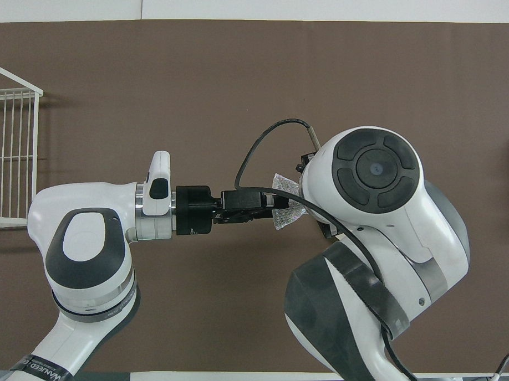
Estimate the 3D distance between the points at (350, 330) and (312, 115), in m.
0.63
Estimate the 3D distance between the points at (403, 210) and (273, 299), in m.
0.60
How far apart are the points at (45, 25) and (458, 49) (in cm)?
98.1
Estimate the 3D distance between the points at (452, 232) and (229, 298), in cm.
61.5
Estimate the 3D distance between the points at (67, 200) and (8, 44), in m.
0.67
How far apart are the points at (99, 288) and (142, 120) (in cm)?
52.0
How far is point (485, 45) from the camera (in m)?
0.89
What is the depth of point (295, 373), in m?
0.81
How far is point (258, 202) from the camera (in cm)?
54.0
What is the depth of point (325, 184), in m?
0.30
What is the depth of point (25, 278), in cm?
83.4
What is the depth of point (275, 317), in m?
0.82
